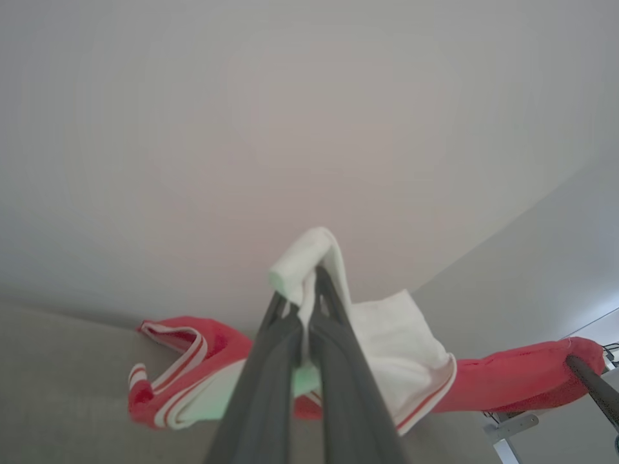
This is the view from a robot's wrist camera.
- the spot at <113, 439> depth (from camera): 180mm
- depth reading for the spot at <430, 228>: 502mm
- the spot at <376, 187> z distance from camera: 423mm
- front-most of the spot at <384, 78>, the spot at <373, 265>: The spot at <384, 78>
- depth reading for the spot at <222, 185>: 367mm
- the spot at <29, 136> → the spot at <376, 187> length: 375mm
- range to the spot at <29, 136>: 284mm
